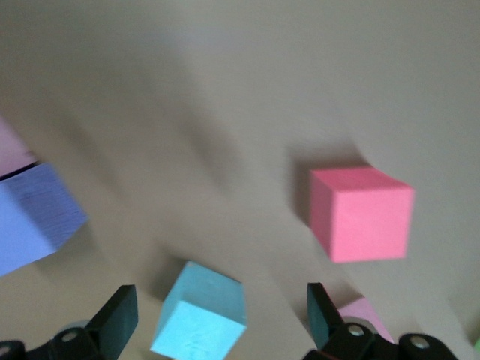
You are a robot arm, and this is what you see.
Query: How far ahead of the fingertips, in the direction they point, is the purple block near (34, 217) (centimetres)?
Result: ~4.9 cm
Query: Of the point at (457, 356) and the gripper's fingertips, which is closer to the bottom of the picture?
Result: the point at (457, 356)
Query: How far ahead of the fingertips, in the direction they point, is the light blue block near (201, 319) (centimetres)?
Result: ~7.0 cm
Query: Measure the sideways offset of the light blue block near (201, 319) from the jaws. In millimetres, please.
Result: left: 22 mm
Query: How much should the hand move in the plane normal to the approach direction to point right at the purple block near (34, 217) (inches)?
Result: left: 5.5 in, up: 1.1 in
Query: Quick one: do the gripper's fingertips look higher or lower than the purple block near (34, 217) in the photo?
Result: lower
